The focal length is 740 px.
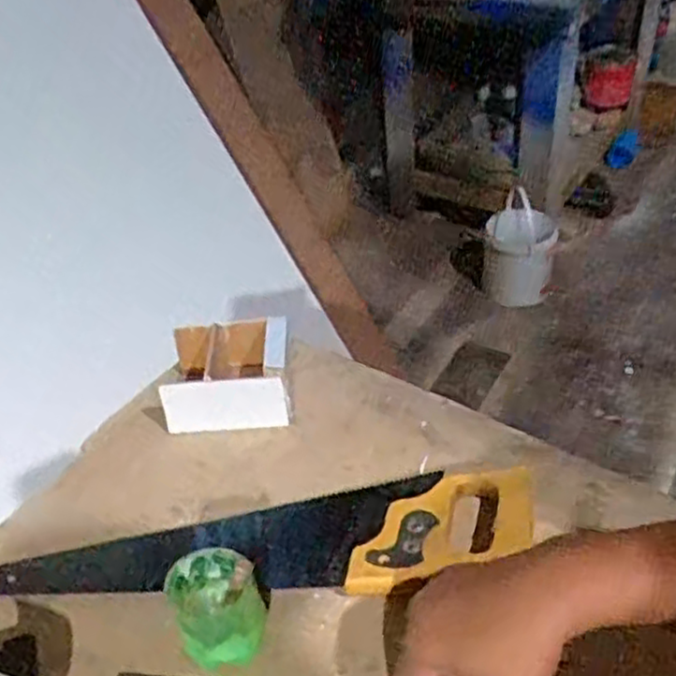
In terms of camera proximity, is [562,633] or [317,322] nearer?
[562,633]

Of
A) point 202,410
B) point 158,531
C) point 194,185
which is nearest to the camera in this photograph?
point 158,531

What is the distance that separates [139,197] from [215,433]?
2.509ft

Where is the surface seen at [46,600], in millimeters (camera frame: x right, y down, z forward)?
(-217, 195, 543)

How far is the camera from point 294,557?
549 millimetres

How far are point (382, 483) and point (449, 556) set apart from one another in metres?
0.102

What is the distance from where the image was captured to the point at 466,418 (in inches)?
26.23

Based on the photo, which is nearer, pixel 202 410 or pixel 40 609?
pixel 40 609

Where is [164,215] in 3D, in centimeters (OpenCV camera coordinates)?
(-31.9, -22.4, 136.0)

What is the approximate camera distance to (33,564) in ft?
1.880

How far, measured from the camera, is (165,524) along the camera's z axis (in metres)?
0.606

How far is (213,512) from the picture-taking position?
60.7cm

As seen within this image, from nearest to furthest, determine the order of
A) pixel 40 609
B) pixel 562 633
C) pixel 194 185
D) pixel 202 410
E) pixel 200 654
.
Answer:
pixel 562 633, pixel 200 654, pixel 40 609, pixel 202 410, pixel 194 185

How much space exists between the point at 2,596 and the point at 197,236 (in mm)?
905

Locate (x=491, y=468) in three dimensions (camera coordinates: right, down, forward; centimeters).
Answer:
(12.5, 10.7, 59.8)

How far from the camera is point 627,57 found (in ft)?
0.945

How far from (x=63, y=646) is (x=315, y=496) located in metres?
0.217

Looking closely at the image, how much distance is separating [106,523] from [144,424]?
110mm

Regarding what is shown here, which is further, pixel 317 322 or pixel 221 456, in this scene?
pixel 317 322

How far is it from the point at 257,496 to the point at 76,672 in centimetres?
18.6

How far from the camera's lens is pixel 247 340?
71.7cm

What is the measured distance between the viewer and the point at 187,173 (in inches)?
51.04

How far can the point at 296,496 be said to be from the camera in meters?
0.615
